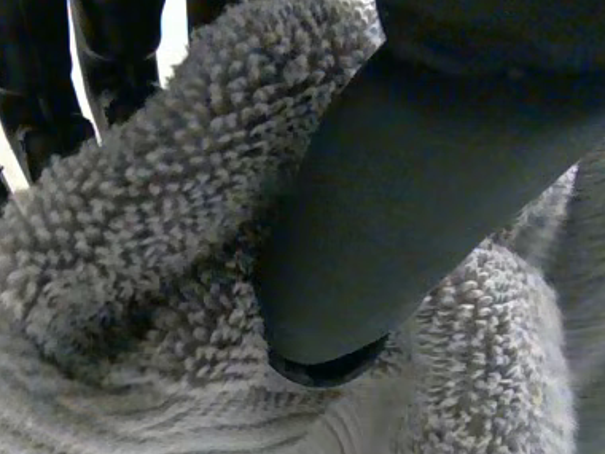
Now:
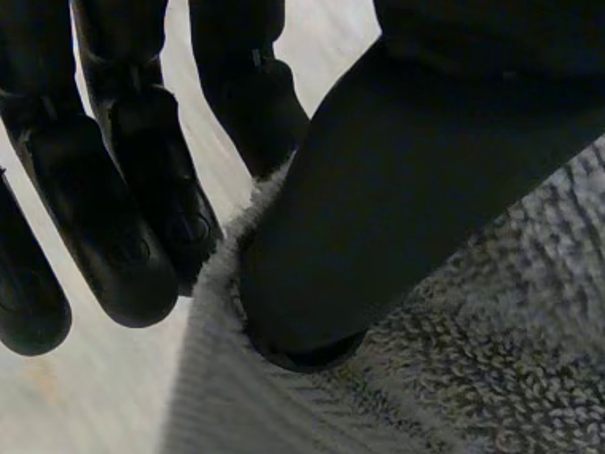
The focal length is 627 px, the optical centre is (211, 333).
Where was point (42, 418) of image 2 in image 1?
out of view
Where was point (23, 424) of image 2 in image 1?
out of view
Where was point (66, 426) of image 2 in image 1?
out of view
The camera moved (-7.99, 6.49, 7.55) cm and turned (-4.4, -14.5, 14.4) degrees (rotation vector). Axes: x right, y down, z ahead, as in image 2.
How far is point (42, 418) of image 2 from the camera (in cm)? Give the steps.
Match in image 1: out of view, so can't triangulate
Depth ~ 56.0 cm
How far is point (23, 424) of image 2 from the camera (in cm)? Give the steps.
Match in image 1: out of view, so can't triangulate
Depth ~ 55.9 cm
